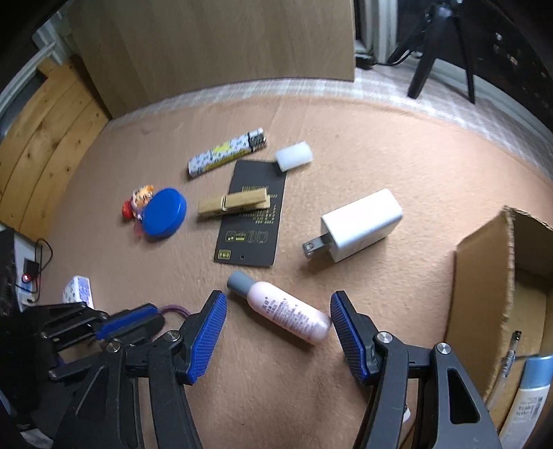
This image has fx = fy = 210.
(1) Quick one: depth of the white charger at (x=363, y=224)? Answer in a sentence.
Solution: I'd say 4.5 inches.
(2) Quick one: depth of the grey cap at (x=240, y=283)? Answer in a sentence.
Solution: I'd say 5.4 inches.
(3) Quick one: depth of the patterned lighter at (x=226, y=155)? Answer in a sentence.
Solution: I'd say 7.4 inches.
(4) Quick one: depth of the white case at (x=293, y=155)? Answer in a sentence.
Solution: I'd say 6.6 inches.
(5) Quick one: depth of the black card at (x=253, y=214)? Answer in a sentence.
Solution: I'd say 6.6 inches.
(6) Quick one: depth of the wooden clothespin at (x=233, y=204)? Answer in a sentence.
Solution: I'd say 6.3 inches.
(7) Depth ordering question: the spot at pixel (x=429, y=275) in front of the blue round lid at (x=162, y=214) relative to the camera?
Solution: Yes
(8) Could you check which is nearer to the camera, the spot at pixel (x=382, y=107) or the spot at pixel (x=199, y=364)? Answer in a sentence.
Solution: It's the spot at pixel (x=199, y=364).
